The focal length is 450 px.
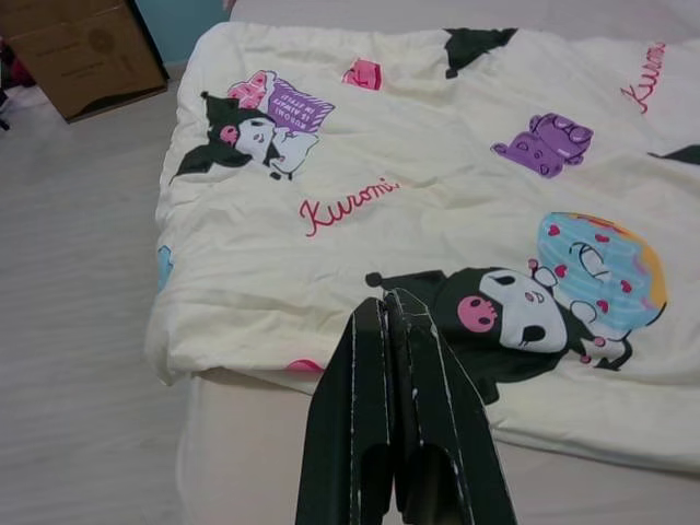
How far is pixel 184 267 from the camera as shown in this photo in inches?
20.88

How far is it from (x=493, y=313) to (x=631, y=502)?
182 millimetres

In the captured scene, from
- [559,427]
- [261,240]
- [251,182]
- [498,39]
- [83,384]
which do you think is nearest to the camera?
[559,427]

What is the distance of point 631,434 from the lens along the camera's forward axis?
1.226 ft

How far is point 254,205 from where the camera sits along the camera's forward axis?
55.4 cm

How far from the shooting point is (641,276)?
0.436 metres

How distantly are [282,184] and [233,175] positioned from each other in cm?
7.7

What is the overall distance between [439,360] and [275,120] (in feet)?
2.042

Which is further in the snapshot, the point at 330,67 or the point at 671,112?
the point at 330,67

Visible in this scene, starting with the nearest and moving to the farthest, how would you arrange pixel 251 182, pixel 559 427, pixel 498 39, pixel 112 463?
pixel 559 427, pixel 251 182, pixel 498 39, pixel 112 463

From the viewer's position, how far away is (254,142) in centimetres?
62.4

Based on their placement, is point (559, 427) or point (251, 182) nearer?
point (559, 427)

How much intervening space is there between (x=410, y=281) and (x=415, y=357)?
387 mm

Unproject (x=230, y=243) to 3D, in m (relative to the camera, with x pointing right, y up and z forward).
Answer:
(-0.151, 0.025, 0.527)

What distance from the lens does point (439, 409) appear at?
6.9 cm

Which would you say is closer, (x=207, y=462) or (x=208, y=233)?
(x=207, y=462)

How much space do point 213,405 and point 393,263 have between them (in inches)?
9.37

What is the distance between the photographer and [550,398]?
1.292 ft

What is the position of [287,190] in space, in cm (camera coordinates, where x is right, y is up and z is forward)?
(-8.9, 9.3, 56.3)

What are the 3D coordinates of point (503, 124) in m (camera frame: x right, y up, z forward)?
(0.191, 0.185, 0.589)

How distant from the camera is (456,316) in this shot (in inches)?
17.02

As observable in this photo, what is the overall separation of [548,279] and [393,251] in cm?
15.9

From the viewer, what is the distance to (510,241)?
18.76 inches
